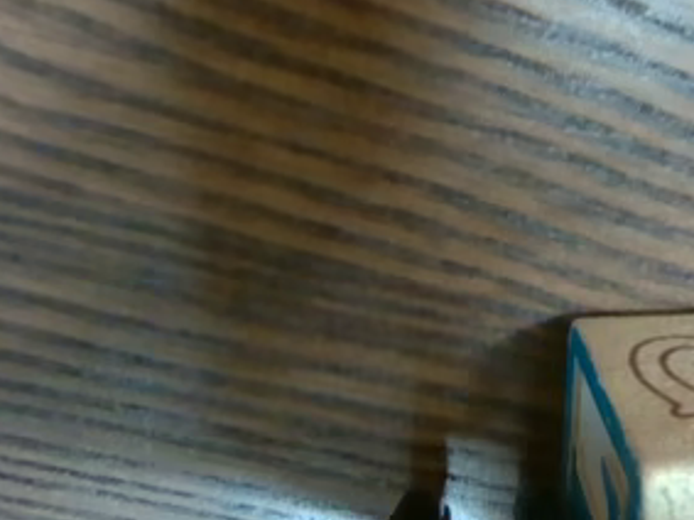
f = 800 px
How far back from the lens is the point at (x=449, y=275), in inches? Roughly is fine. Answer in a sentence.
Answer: The depth is 3 inches.
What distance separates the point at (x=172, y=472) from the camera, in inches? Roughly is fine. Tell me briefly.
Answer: Roughly 4 inches.
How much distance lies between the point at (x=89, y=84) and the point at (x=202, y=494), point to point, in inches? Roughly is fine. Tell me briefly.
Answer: Around 2 inches.
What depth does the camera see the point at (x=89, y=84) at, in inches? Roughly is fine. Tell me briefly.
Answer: 3 inches from the camera.
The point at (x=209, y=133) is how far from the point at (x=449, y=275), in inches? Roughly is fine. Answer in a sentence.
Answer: It comes to 1 inch.
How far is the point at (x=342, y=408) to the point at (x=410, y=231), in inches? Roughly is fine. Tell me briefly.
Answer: About 1 inch apart.
